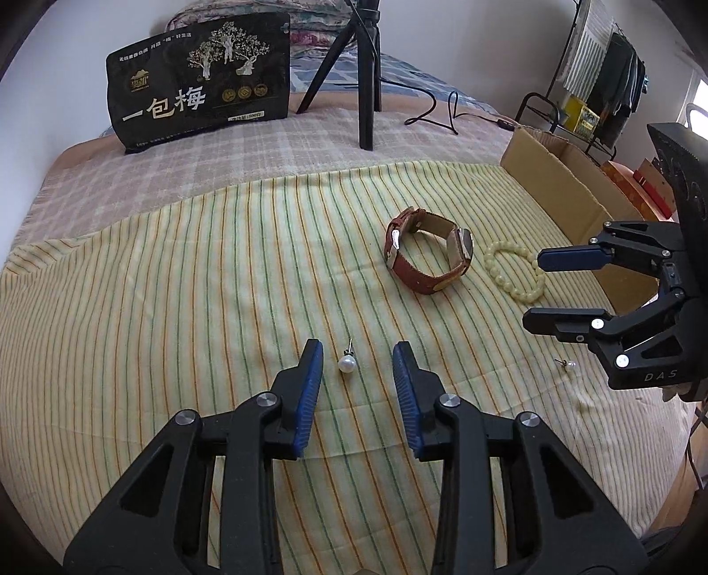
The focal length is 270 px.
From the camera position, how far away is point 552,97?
4.270 feet

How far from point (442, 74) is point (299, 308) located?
1880 millimetres

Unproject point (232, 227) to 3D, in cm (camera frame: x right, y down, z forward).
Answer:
(-8.4, -3.6, 17.3)

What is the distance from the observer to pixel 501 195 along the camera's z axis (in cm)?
25.1

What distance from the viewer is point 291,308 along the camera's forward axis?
0.476 feet

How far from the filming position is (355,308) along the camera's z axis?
151 mm

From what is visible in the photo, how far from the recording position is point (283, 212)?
0.187m

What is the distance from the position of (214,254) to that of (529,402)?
8.48 inches

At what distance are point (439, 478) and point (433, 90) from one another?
801mm

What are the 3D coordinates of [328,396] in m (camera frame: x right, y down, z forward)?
(-0.013, 0.055, 0.121)

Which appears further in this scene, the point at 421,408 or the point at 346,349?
the point at 346,349

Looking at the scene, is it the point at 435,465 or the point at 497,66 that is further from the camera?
the point at 497,66

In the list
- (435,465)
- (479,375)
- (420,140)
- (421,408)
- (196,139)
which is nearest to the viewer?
(421,408)

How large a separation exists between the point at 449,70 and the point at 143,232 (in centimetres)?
191.3

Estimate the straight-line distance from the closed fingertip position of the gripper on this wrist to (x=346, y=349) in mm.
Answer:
7

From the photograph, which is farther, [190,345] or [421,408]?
[190,345]

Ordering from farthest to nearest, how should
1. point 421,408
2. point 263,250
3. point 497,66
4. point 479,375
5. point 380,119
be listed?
point 497,66 > point 380,119 > point 263,250 > point 479,375 > point 421,408

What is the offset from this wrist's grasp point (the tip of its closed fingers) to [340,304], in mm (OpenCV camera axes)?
(-8, -21, 21)

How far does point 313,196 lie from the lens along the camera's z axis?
0.665ft

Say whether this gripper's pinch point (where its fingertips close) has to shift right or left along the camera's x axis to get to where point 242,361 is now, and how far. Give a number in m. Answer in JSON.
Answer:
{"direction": "left", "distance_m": 0.056}

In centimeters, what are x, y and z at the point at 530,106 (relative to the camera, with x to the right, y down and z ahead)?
(124.2, -122.7, 134.2)

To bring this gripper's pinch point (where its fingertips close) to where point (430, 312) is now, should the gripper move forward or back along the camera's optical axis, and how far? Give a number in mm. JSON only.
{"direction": "forward", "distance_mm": 25}

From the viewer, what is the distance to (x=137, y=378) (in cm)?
10.3

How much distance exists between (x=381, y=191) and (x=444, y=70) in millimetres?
1757

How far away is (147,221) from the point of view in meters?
0.162

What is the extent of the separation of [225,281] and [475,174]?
10.59 inches

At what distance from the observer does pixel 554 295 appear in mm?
180
